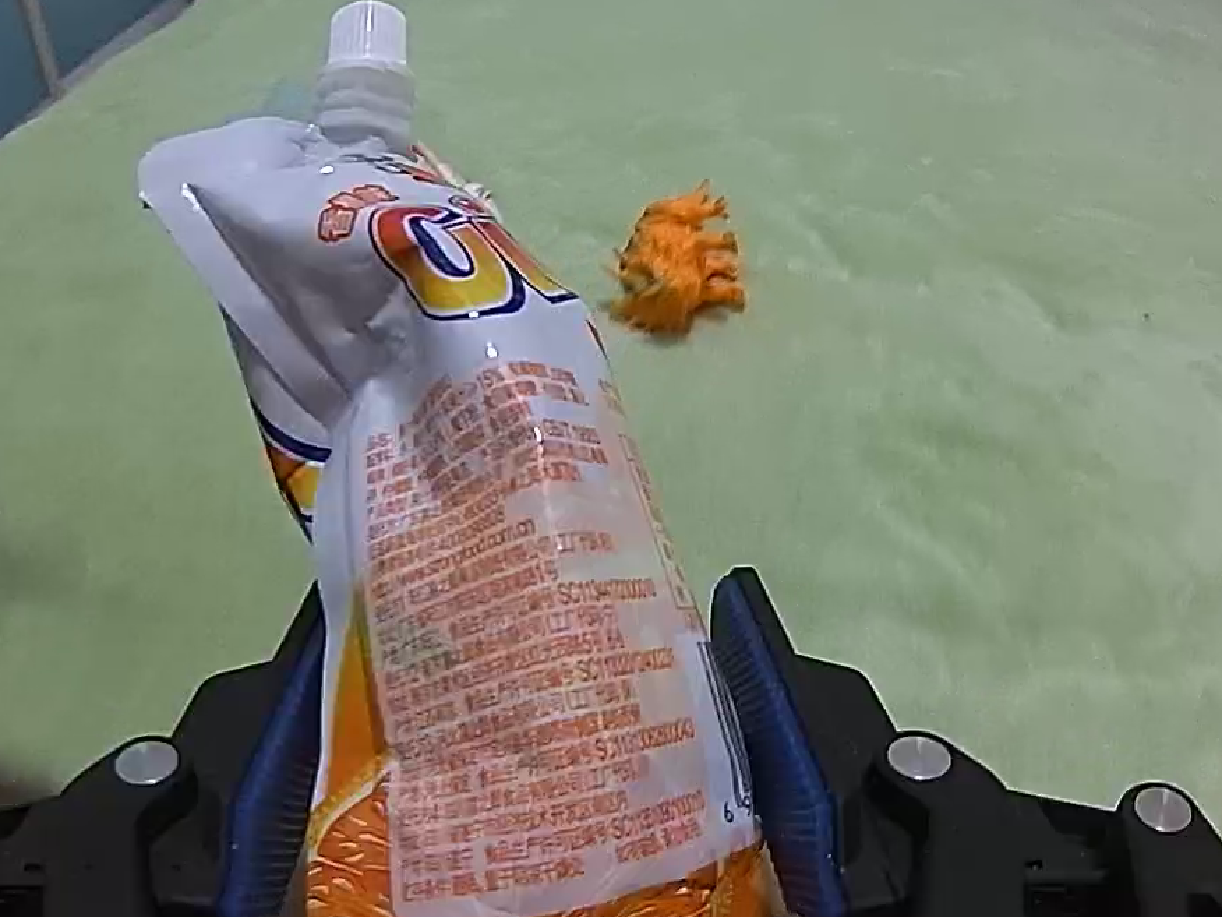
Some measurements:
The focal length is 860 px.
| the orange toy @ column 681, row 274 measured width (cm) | 5.3 |
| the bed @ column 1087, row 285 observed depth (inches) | 14.0 |
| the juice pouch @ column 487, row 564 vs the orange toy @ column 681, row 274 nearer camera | juice pouch |
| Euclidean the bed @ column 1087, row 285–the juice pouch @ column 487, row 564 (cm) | 38.5 |
